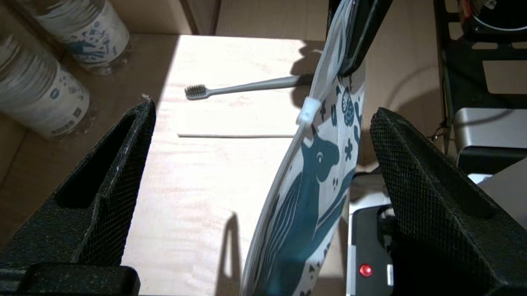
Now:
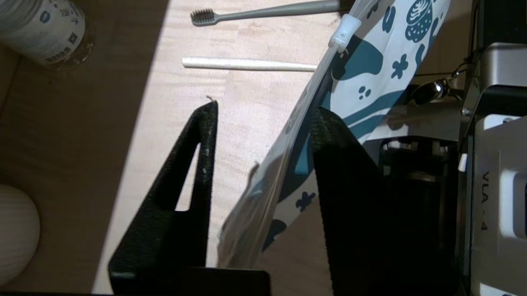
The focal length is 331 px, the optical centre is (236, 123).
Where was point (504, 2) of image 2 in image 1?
[465, 73]
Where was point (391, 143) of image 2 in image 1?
[388, 210]
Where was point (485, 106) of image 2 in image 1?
[464, 166]
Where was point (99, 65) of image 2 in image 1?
[99, 136]
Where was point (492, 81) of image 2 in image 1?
[467, 143]
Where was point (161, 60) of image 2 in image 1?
[158, 131]
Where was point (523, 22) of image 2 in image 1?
[485, 89]
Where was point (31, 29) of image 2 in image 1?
[41, 104]
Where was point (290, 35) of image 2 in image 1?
[274, 105]
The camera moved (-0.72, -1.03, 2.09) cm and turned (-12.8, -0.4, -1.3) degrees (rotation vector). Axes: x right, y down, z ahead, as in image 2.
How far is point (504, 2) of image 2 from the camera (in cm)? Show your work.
Match in image 1: (465, 73)
Lens distortion: small
Without the rotation = (465, 73) rotated by (12.8, 0.4, 1.3) degrees = (484, -1)
Disparity in x = 484 - 504 = -20 px
Pixels from centre = 484 - 236 = 248 px
Depth = (focal length * move right - pixels from centre * move ahead) / disparity = (331 * (-0.72) - 248 * 2.09) / (-20) = (-238.32 - 518.32) / (-20) = -756.64 / (-20) = 37.8 cm
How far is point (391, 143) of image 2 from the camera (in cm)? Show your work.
Match in image 1: (388, 210)
Lens distortion: small
Without the rotation = (388, 210) rotated by (12.8, 0.4, 1.3) degrees = (385, 138)
Disparity in x = 385 - 391 = -6 px, too small to triangulate
Estimated depth ≈ 83.1 cm
